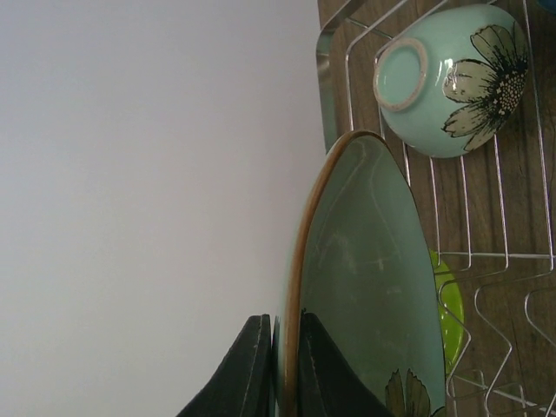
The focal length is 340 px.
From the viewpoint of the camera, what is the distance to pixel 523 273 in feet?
0.876

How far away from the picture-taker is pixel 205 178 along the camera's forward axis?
401 millimetres

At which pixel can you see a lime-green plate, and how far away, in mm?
(453, 337), 307 mm

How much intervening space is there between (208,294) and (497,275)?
0.289m

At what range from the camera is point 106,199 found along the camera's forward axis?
35.2cm

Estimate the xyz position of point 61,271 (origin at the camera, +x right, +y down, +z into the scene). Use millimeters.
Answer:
(-215, 59, 328)

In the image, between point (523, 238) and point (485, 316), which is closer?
point (523, 238)

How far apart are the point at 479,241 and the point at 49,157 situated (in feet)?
1.354

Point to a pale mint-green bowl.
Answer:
(452,82)

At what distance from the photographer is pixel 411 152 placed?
0.360 meters

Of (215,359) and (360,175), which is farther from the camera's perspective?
(215,359)

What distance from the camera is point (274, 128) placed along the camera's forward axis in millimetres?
448

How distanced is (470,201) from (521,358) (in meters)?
0.134

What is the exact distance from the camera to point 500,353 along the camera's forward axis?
28.6 cm

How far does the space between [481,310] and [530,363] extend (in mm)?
50

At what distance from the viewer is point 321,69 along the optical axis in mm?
319

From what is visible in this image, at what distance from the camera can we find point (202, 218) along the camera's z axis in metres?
0.395

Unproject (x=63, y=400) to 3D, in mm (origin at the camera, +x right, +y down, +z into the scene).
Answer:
(-207, 180, 320)

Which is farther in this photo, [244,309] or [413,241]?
[244,309]
